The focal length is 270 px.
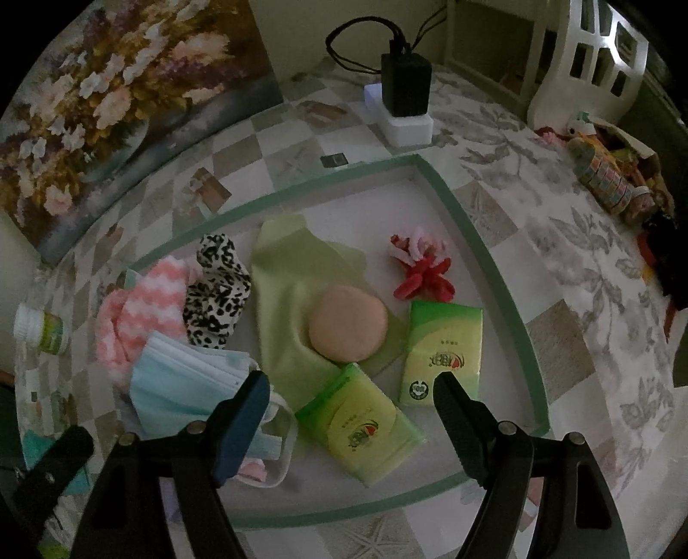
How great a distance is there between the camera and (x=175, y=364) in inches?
5.10

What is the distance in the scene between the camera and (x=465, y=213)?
0.17 meters

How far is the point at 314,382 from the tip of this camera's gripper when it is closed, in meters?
0.04

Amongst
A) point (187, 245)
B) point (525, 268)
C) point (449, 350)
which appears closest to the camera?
point (449, 350)

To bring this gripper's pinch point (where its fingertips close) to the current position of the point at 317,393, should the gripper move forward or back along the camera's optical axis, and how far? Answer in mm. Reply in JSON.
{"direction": "forward", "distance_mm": 29}

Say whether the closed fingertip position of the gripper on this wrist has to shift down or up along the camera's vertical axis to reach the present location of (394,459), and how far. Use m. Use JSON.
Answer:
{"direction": "down", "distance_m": 0.051}

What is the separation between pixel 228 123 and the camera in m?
0.30

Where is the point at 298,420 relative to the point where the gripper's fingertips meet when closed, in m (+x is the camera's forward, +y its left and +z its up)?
(0.016, 0.031, -0.034)

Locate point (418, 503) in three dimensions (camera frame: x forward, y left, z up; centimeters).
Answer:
(13.7, -4.7, -13.6)

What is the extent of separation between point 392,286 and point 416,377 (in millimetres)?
70

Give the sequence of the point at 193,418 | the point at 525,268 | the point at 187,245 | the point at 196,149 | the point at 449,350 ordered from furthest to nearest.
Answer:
the point at 196,149 → the point at 187,245 → the point at 525,268 → the point at 449,350 → the point at 193,418

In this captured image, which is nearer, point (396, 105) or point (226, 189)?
point (396, 105)

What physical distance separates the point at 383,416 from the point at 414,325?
5.6 cm

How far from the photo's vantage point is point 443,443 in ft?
0.48

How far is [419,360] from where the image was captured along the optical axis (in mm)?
146

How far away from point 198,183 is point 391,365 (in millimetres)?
292

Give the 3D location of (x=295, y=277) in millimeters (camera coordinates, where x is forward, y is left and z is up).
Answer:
(191, 39, 18)

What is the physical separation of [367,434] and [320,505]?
73mm

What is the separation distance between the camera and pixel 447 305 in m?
0.15

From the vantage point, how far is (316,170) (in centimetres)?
23.8

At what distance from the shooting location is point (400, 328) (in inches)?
6.91

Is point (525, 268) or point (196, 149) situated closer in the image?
point (525, 268)

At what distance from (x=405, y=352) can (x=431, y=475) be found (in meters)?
0.09

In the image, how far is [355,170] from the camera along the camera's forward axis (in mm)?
198

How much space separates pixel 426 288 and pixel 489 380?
7.6cm

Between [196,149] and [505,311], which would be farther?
[196,149]

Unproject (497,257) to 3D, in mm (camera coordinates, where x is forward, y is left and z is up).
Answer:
(187, -120, 36)
